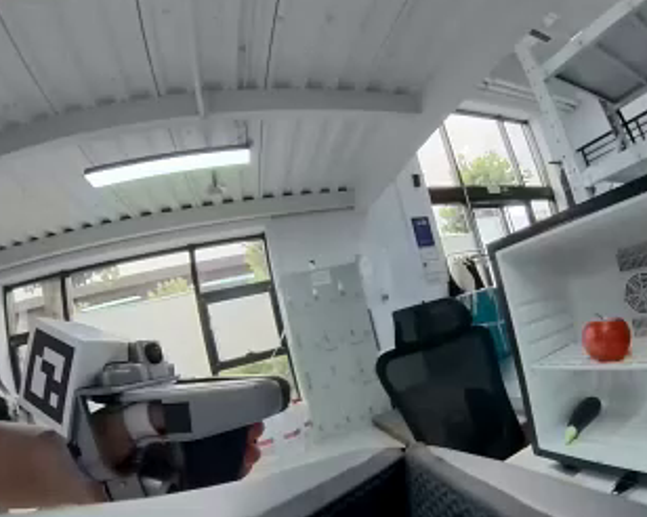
Distance of the apple from the lens, in m? The camera is 0.34 m from the apple.
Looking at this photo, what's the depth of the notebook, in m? I don't see the notebook anywhere in the frame.
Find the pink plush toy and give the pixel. I can't spot any pink plush toy.
Checking: how far is pixel [211, 387] from pixel [536, 167], in m? The distance is about 6.39 m.
